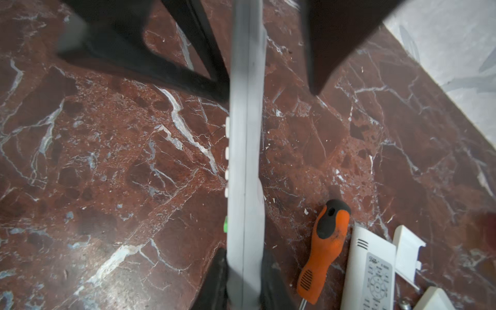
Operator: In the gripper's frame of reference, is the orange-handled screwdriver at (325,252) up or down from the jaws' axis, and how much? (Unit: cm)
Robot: 7.3 centimetres down
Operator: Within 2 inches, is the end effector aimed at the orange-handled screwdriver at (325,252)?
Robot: nope
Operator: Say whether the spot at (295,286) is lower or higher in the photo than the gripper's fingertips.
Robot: lower
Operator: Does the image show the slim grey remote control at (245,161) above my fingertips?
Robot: yep
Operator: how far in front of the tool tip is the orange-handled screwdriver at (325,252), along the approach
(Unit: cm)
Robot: 5.4 centimetres
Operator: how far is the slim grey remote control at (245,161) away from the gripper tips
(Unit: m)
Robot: 0.054 metres
